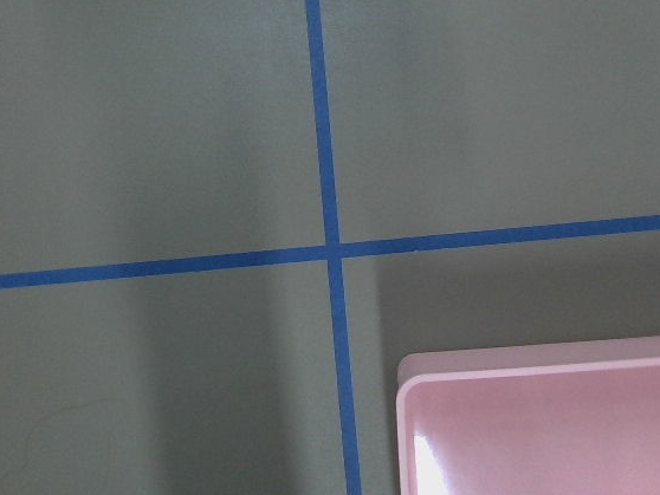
Question: Please tell me the depth of pixel (x=72, y=69) as seen from the camera.
A: 180.8 centimeters
B: 38.9 centimeters
C: 18.1 centimeters
D: 83.9 centimeters
Answer: B

Question: From where this photo was taken, how far away is pixel (x=142, y=448)?
A: 80.5 centimeters
B: 55.8 centimeters
C: 116.1 centimeters
D: 38.7 centimeters
Answer: D

Question: pixel (x=408, y=182) further than 60 centimeters from cam
A: Yes
B: No
Answer: B

Question: Tell me how far into the scene pixel (x=554, y=471) sits, measured from the camera.
A: 11.9 centimeters
B: 21.0 centimeters
C: 37.1 centimeters
Answer: C

Question: What depth does the camera see pixel (x=490, y=157) at?
A: 37.9 centimeters
B: 76.2 centimeters
Answer: A

Question: Report the depth value at pixel (x=172, y=26).
A: 38.7 centimeters
B: 133.2 centimeters
C: 71.8 centimeters
Answer: A

Question: how far is it pixel (x=172, y=26) to pixel (x=554, y=471)
A: 145.5 centimeters
B: 40.6 centimeters
C: 76.9 centimeters
D: 21.5 centimeters
Answer: B

